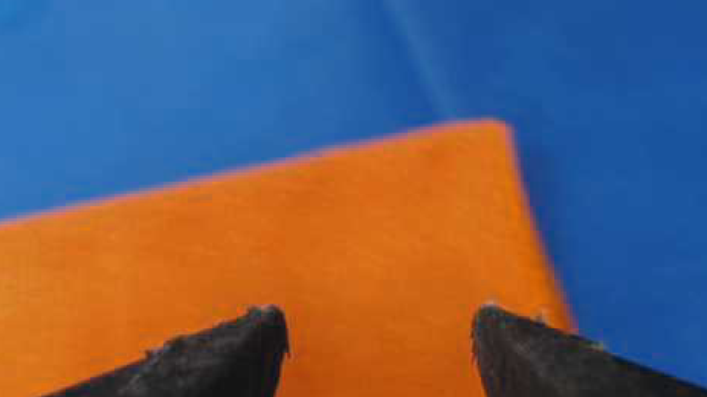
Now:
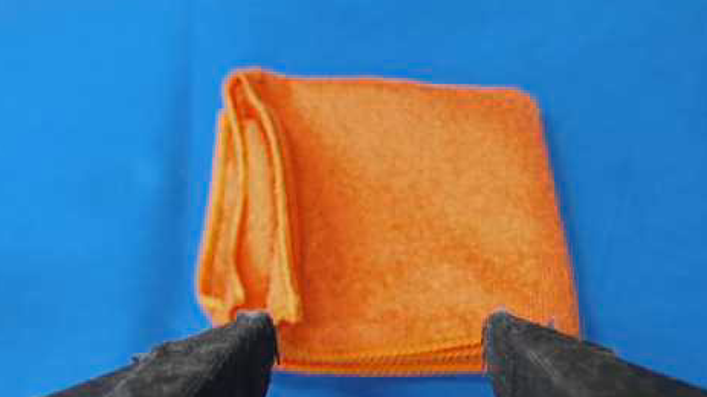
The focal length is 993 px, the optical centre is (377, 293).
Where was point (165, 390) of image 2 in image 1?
on the gripper
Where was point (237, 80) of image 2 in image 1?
out of view
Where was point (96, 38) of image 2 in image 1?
out of view
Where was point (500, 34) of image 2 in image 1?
[97, 108]
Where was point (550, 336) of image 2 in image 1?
on the gripper
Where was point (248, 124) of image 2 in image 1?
out of view
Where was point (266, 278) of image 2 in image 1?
out of view
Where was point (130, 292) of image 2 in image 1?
out of view
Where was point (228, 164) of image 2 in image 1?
out of view
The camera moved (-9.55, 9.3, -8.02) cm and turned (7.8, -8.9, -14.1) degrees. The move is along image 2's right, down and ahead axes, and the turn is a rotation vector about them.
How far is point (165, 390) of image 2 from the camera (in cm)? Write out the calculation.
Match in image 1: it moves with the camera, so can't triangulate
Depth by eye ~ 10.8 cm
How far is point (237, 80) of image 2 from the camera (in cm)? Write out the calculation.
Match in image 1: out of view, so can't triangulate
Depth by eye ~ 43.6 cm
